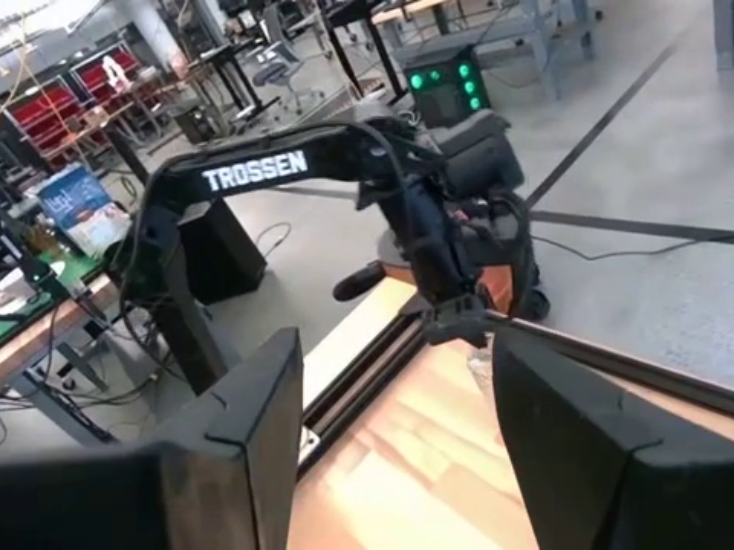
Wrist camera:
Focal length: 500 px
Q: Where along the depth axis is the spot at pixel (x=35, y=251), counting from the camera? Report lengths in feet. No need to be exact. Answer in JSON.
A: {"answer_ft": 6}
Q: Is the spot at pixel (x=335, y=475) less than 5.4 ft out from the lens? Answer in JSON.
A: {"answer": true}
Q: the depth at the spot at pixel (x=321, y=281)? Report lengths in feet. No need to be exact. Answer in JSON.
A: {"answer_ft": 9}
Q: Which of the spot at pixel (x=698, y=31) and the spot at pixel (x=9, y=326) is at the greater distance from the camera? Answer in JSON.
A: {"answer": "spot at pixel (x=698, y=31)"}
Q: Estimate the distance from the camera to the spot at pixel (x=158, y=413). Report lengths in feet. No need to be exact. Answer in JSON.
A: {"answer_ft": 7}
